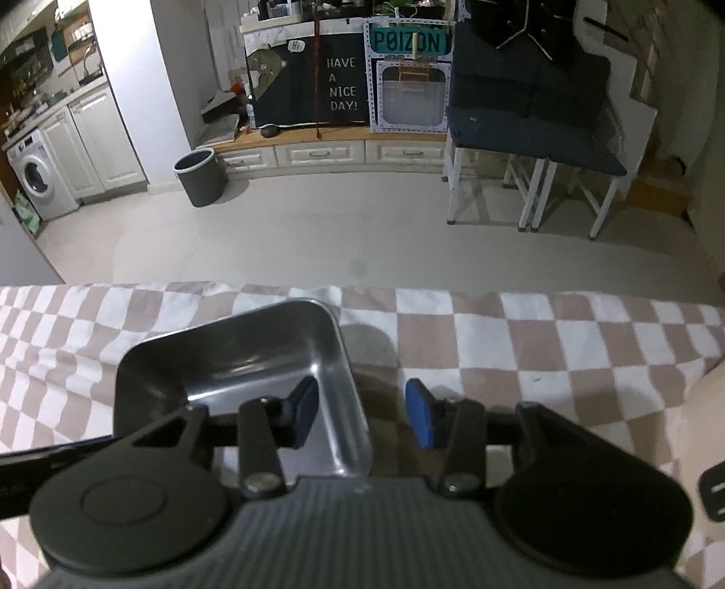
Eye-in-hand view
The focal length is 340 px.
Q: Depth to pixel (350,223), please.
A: 1.5 m.
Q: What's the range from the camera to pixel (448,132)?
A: 1.5 m.
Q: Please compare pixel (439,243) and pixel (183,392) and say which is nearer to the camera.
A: Pixel (183,392).
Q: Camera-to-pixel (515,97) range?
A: 1.2 m.
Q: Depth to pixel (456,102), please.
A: 1.3 m.
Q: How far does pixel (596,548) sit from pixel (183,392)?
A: 0.2 m.
